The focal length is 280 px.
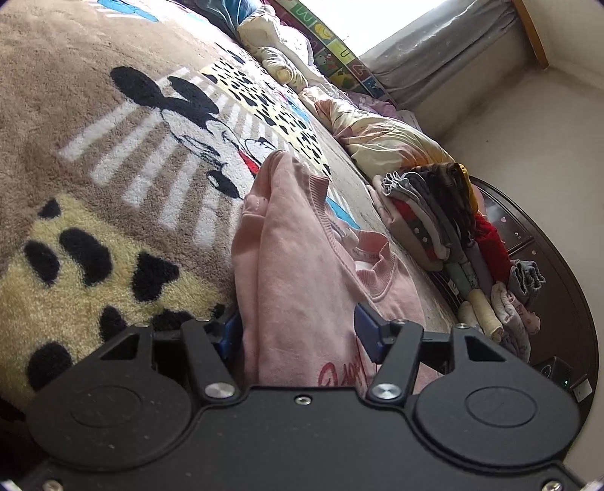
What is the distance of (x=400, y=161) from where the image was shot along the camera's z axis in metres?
0.768

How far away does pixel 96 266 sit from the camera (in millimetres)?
93

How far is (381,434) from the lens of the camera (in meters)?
0.047

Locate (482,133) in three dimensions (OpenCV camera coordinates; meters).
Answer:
(1.333, -0.824, 1.673)

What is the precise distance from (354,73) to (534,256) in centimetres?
151.7

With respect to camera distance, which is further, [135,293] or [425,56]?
[425,56]

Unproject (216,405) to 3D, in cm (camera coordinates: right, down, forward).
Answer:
(-2.0, 3.8, 5.5)

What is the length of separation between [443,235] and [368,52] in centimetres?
146.8

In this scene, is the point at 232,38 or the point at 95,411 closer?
the point at 95,411

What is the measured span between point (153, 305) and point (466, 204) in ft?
2.416

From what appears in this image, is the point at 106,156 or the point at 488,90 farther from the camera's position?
the point at 488,90

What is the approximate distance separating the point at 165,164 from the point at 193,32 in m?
0.612

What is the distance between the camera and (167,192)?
6.02 inches

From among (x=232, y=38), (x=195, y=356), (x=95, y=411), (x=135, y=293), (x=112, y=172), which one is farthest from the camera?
(x=232, y=38)

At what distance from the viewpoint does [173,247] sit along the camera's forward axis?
0.436 feet

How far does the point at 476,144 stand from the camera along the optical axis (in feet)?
5.524

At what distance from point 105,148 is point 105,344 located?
11.6 cm

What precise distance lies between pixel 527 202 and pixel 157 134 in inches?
69.26

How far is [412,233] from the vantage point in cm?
62.9

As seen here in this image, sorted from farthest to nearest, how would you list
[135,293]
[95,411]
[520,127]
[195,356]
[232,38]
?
[520,127] > [232,38] > [135,293] > [195,356] > [95,411]

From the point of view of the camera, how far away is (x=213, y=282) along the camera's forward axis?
0.465 ft

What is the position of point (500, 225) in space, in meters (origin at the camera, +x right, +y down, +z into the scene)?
(1.074, -0.101, 1.263)

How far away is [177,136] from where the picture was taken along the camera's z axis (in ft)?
0.636
